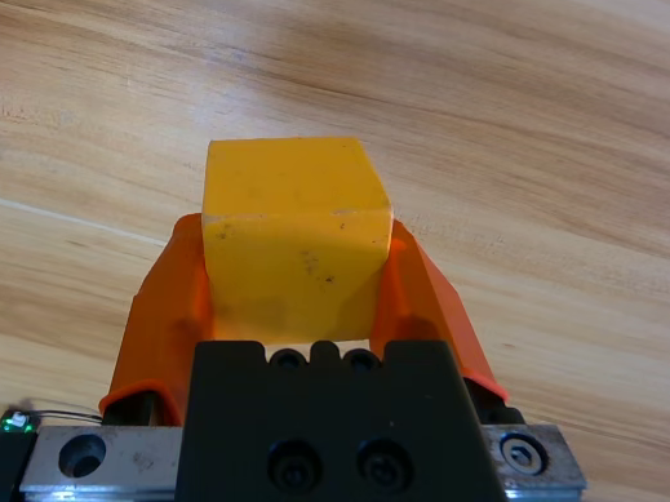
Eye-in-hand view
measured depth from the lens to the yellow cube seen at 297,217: 12 cm
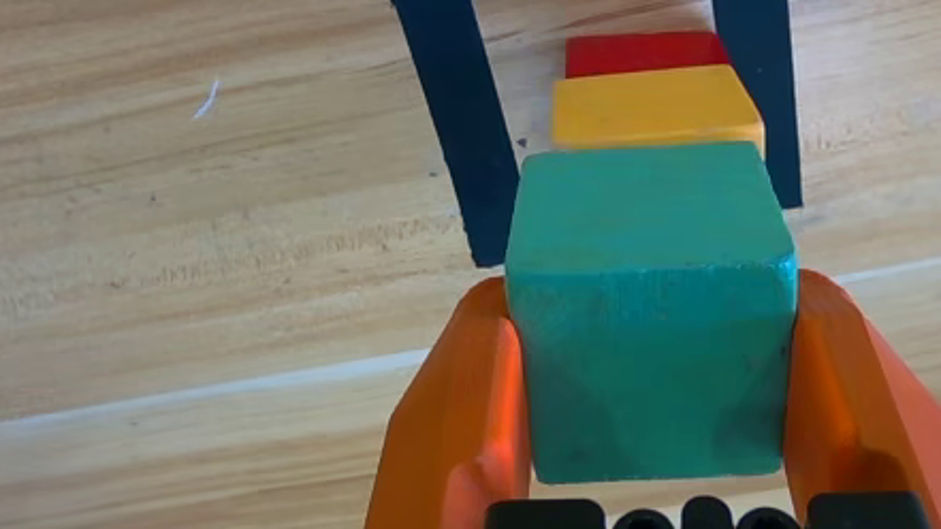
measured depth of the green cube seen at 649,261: 12 cm
